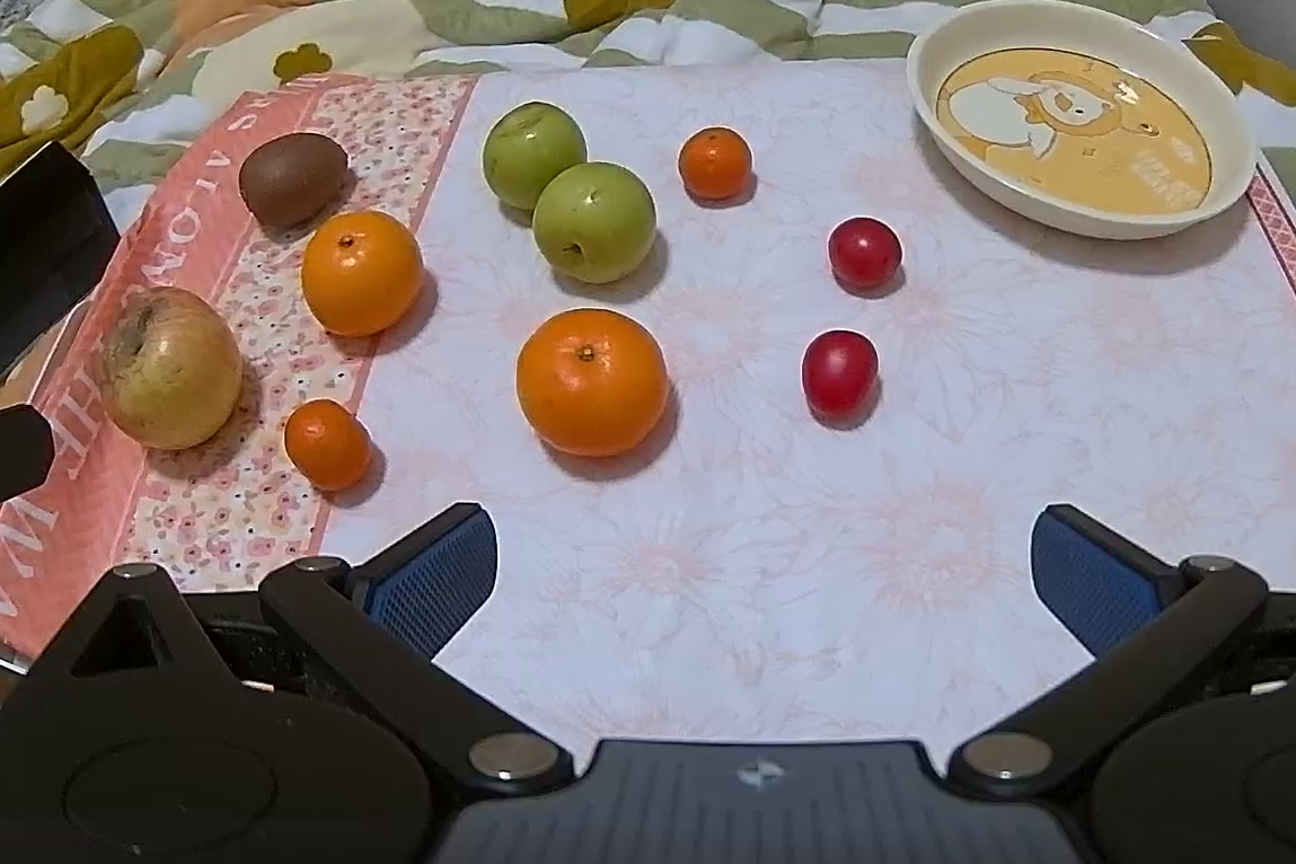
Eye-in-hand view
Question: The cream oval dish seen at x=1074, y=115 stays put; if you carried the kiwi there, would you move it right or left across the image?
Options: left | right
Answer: right

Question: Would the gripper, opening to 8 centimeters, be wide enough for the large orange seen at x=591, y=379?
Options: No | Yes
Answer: Yes

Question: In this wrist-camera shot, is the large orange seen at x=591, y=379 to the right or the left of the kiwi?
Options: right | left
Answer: right

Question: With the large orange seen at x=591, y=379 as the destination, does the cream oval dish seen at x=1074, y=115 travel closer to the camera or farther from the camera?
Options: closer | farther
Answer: closer

